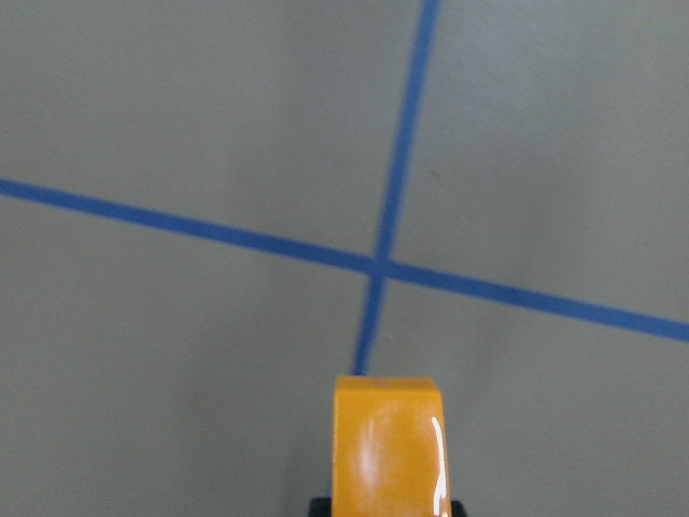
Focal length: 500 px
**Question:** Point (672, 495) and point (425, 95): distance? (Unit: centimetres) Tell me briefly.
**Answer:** Taking depth into account, point (672, 495) and point (425, 95) are 25.4 centimetres apart.

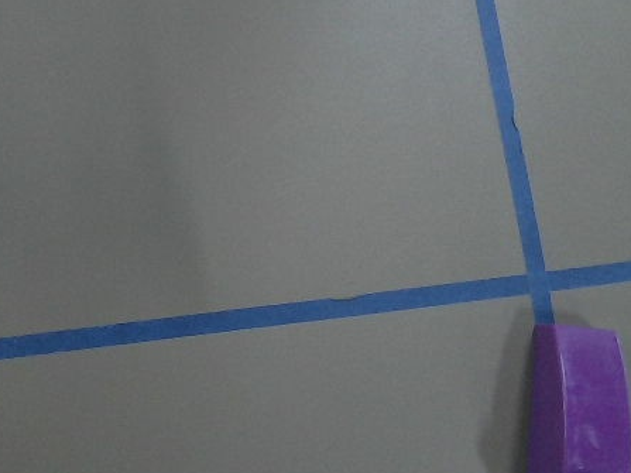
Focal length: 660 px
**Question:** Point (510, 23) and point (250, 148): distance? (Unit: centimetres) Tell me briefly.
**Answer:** Taking depth into account, point (510, 23) and point (250, 148) are 15.1 centimetres apart.

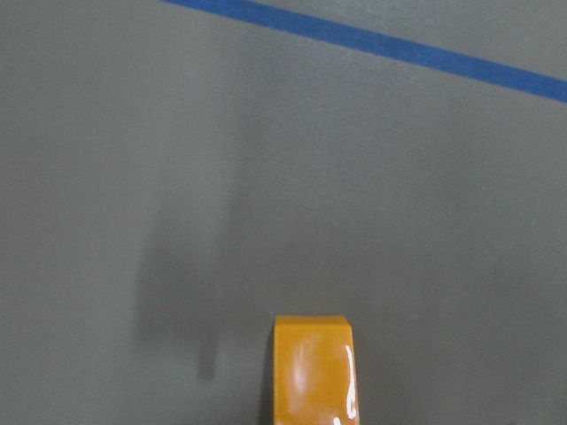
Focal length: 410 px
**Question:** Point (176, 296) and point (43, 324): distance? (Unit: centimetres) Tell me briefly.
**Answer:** Taking depth into account, point (176, 296) and point (43, 324) are 6.1 centimetres apart.

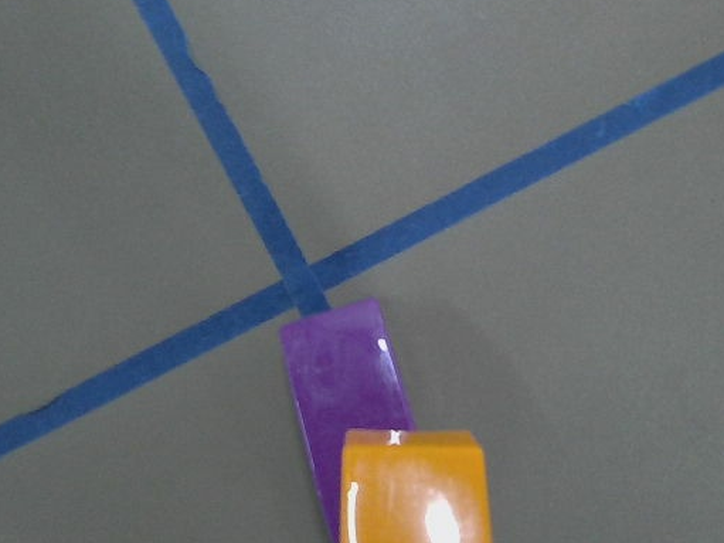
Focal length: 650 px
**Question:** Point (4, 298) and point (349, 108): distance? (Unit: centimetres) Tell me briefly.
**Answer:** Taking depth into account, point (4, 298) and point (349, 108) are 13.1 centimetres apart.

